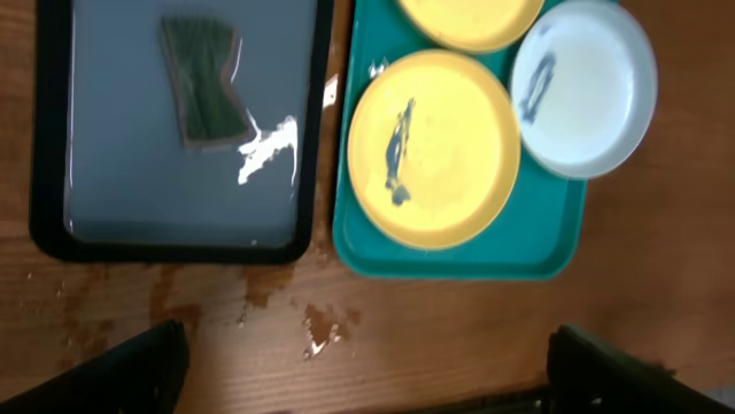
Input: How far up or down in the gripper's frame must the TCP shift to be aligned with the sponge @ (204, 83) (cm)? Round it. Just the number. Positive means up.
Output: 3
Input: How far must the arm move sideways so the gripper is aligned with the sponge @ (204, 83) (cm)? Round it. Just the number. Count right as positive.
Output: -13
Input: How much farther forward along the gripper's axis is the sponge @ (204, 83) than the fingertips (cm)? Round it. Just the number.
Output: 23
